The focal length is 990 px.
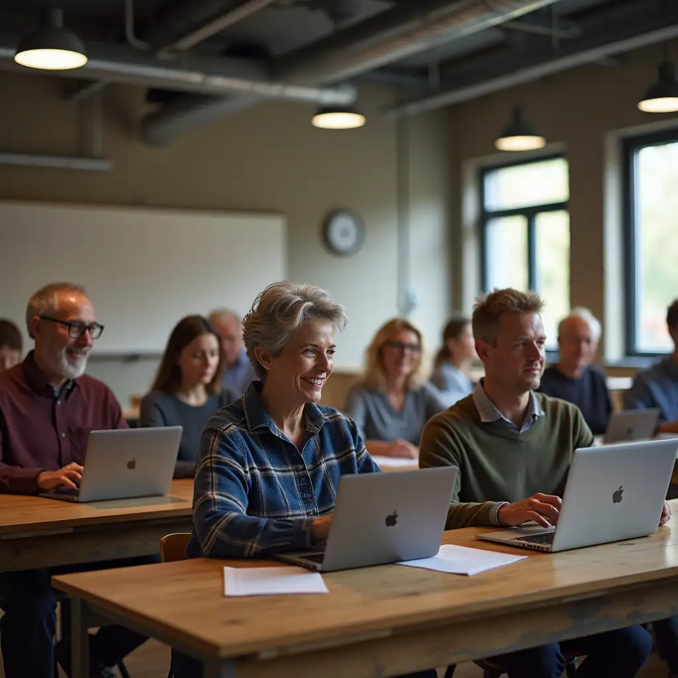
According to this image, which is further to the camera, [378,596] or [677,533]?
[677,533]

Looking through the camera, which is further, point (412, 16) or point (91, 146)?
point (91, 146)

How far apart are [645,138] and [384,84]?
2.59 meters

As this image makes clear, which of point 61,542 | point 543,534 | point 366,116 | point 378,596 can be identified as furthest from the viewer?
point 366,116

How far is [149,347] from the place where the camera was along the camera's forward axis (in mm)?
8008

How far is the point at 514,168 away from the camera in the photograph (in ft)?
29.9

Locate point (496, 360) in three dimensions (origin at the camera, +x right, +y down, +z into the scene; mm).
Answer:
(462, 63, 2885)

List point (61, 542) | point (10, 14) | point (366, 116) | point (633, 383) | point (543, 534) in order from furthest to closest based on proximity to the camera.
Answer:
point (366, 116) → point (10, 14) → point (633, 383) → point (61, 542) → point (543, 534)

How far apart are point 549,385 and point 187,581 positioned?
12.1ft

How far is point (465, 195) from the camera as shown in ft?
31.2

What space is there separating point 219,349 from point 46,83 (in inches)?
180

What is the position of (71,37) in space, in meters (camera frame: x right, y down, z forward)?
(-1.29, -1.45, 4.75)

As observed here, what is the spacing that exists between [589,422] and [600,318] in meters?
2.80

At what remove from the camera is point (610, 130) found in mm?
7852

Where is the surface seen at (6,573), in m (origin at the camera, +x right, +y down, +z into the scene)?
(-1.01, 0.71, 2.98)

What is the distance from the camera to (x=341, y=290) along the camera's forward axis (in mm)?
9055

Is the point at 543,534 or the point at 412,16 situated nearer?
the point at 543,534

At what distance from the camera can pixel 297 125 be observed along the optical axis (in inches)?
348

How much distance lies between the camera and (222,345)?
4.09 m

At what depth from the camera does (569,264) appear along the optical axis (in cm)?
823

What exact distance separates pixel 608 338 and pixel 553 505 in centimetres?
583

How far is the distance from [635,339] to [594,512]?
6.04 meters

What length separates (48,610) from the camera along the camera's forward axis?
117 inches
